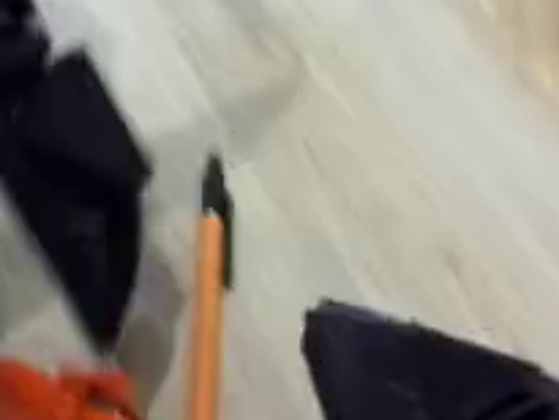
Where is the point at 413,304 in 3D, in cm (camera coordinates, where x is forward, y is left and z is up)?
(42.8, -5.3, -3.9)

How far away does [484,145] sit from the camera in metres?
0.47

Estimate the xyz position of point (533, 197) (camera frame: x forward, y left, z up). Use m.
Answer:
(0.457, -0.105, 0.005)

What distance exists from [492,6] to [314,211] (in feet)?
0.47

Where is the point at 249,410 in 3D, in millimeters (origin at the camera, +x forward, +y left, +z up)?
(401, 12, -80)

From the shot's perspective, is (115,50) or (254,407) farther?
(115,50)

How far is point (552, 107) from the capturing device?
48.1 cm

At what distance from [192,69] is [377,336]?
0.33 meters

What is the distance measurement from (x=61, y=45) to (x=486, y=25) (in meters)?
0.20

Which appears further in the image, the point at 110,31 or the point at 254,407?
the point at 110,31

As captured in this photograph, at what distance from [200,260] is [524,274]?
13.2cm

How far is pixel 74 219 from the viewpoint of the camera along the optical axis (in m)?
0.32

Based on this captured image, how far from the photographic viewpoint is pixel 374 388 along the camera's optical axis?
0.530ft

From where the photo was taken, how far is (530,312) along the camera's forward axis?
1.405 ft

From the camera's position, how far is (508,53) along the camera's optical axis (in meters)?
0.50

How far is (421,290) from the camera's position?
431mm

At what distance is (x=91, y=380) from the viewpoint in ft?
1.00

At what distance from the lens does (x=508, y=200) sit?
0.46m

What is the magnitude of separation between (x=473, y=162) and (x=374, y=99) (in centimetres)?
5.3

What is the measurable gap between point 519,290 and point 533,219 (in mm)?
35
